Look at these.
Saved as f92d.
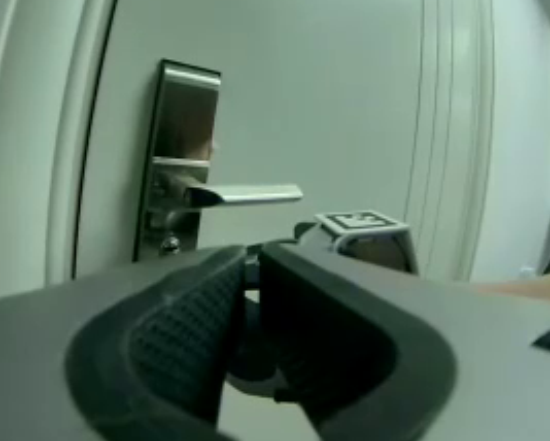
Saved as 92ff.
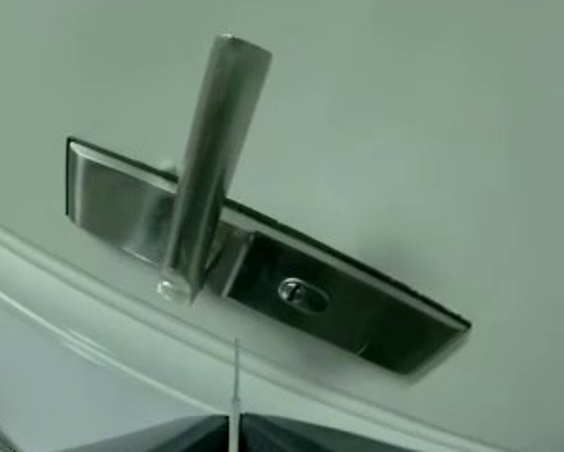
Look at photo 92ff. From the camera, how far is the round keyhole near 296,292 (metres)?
Looks like 0.198 m.
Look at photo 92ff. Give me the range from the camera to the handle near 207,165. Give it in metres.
Around 0.117 m.
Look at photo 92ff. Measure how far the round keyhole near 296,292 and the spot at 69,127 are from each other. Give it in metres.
Close to 0.209 m.
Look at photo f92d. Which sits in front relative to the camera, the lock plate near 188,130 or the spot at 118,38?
Looks like the spot at 118,38.
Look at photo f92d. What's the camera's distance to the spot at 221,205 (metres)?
0.286 m or so.
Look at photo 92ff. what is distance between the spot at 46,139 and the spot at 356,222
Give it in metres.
They're about 0.242 m apart.
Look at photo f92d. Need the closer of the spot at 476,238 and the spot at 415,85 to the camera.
the spot at 415,85
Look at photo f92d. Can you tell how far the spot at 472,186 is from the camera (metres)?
It's 0.837 m away.
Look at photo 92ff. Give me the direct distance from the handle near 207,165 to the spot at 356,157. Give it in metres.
I get 0.090 m.
